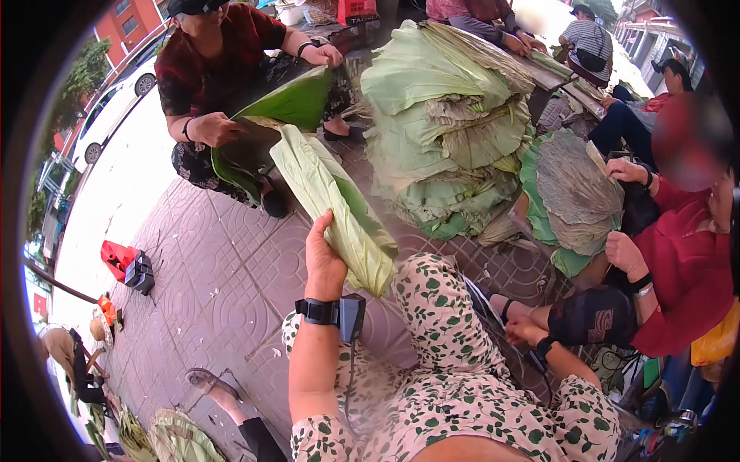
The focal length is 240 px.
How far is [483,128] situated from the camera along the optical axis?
0.501m

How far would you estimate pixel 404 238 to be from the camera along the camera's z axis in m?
0.839

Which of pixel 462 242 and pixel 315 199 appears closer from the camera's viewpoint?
pixel 315 199

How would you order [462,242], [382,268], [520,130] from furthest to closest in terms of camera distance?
[462,242] > [520,130] > [382,268]

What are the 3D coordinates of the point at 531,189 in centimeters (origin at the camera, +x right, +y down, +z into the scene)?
(36.1, -13.3, 50.8)

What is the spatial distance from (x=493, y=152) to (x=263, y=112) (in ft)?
2.056

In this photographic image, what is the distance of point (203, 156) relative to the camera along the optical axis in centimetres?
51.7

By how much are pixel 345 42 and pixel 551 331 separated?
1720mm

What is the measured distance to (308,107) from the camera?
24.31 inches

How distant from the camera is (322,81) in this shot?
53.4 cm

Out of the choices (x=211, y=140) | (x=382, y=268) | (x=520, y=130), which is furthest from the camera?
(x=520, y=130)

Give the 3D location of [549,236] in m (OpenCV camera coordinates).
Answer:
(0.385, -0.013, 0.470)

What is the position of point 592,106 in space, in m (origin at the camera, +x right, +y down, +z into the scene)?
(1.194, -0.789, 0.815)

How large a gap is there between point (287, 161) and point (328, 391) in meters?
0.402

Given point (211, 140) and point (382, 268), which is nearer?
point (382, 268)

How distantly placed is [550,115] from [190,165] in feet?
6.478

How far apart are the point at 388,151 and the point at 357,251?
1.315 feet

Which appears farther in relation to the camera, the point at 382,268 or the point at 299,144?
the point at 299,144

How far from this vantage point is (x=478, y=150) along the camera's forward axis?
520 mm

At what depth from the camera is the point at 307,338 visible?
1.031 ft

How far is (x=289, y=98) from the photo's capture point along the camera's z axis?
0.525m

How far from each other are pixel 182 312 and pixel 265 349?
0.538m

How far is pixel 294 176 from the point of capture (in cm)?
38.7
